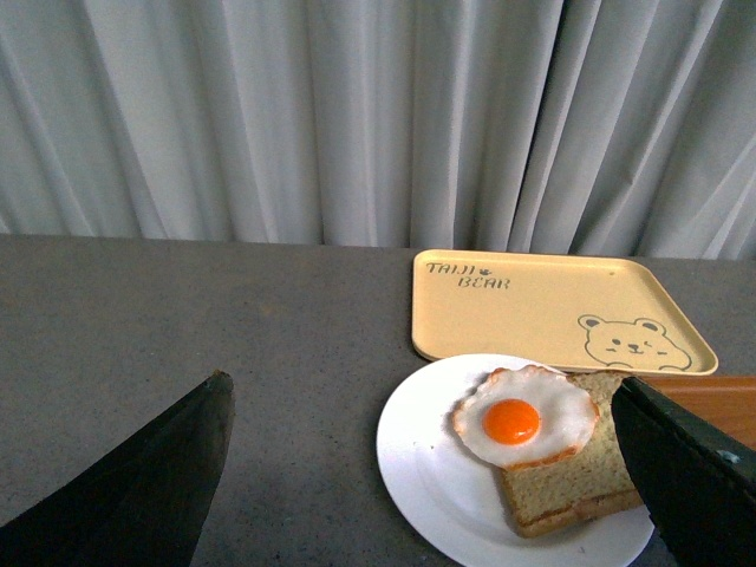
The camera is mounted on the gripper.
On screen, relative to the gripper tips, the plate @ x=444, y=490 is lower.
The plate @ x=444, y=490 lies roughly 280 millimetres from the fingertips.
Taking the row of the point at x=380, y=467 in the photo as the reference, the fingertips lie above it.
